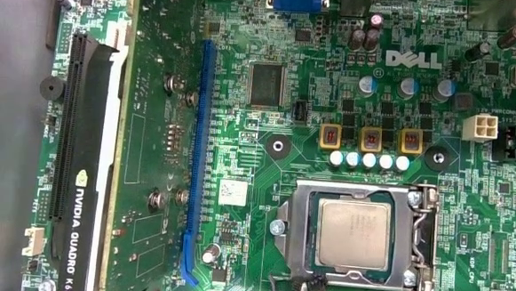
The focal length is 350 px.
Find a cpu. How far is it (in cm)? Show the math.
Pixel: (353, 234)
Edge pixels: (317, 233), (389, 236)
Apparent span = √((389 - 317)² + (236 - 233)²) = 72 px
Actual span ≈ 3.2 cm
Distance = focal length · actual span / apparent span = 350 · 3.2 / 72 = 15.6 cm
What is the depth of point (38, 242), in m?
0.17
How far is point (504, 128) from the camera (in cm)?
16.0
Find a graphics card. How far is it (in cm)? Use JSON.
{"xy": [89, 198], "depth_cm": 9.9}
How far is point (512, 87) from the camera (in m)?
0.16
